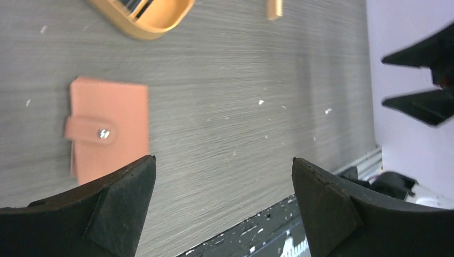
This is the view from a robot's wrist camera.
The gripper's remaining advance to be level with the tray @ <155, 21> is 0.190 m.
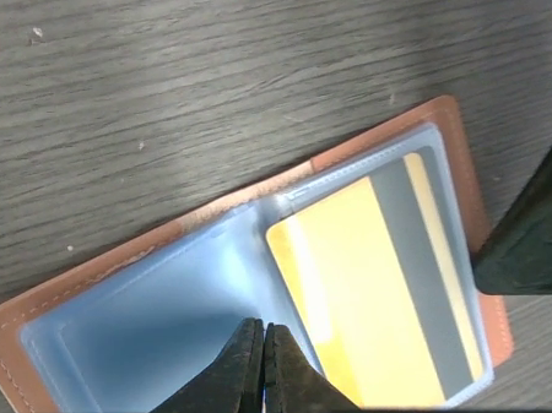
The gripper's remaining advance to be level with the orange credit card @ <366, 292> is 0.021 m.
